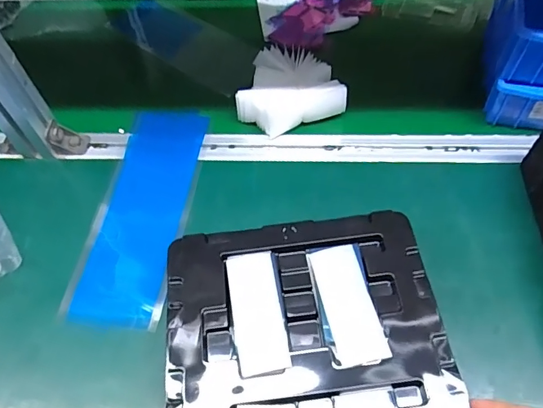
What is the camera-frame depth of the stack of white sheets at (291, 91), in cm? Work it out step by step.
Opposite edges: (235, 94), (347, 94)
Actual span across the line of sight: about 13.6 cm
Span in pixels = 347 - 235 = 112 px
Focal length: about 450 px
Distance from the camera = focal length * actual span / span in pixels = 450 * 13.6 / 112 = 54.6 cm
